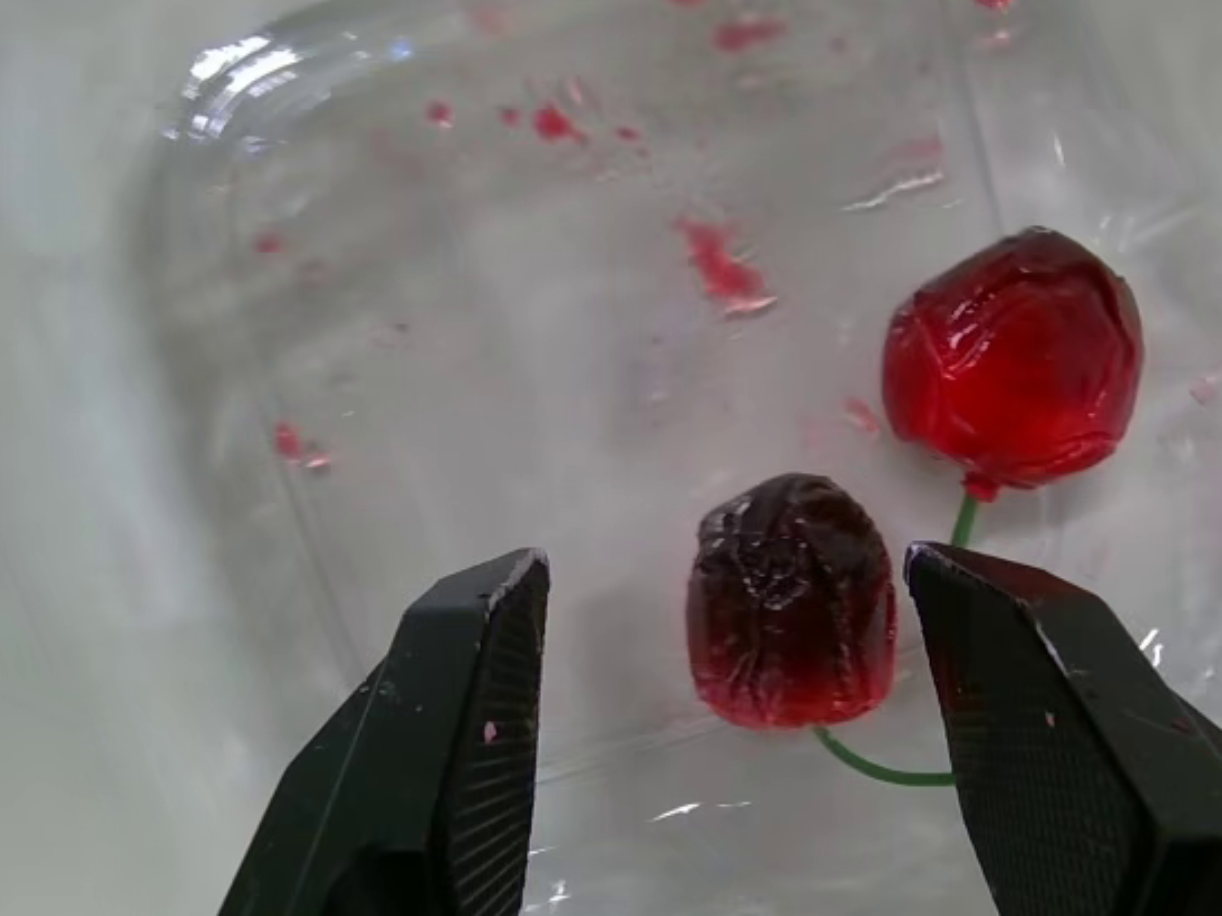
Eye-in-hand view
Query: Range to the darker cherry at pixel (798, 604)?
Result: Relative to the camera, the darker cherry at pixel (798, 604) sits at a depth of 10 centimetres.
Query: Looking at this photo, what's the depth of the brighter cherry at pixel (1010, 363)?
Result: Relative to the camera, the brighter cherry at pixel (1010, 363) sits at a depth of 10 centimetres.
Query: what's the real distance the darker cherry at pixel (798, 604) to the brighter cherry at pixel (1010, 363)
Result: Going straight from the darker cherry at pixel (798, 604) to the brighter cherry at pixel (1010, 363) covers 4 centimetres.
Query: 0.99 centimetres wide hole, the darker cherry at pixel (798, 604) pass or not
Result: No.
